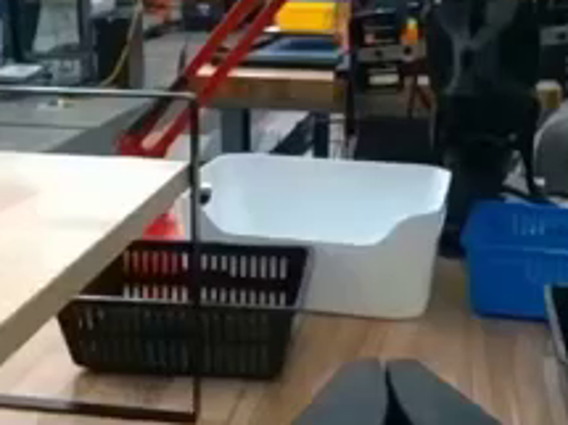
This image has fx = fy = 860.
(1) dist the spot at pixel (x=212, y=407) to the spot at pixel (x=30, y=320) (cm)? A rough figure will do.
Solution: 23 centimeters.
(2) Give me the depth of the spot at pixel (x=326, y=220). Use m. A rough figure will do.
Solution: 0.70 meters.
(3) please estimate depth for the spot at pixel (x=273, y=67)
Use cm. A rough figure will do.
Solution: 190 centimeters.
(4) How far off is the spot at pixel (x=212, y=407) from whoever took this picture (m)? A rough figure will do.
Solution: 0.49 meters.
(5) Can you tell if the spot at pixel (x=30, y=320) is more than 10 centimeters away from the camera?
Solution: Yes.
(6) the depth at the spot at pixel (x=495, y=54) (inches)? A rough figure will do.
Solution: 26 inches.
